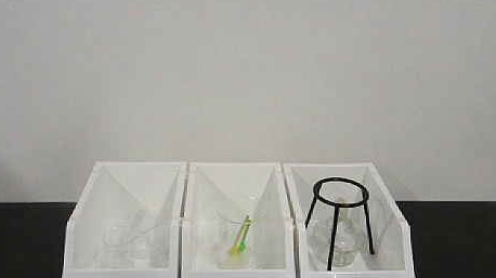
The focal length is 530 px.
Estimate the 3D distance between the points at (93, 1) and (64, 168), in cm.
30.8
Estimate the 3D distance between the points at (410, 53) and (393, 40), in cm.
3.9
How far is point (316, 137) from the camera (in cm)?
94.8
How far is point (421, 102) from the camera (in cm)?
93.1
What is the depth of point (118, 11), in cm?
85.5
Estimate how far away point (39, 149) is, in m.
0.960
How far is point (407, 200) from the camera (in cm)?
100.7
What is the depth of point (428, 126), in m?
0.950
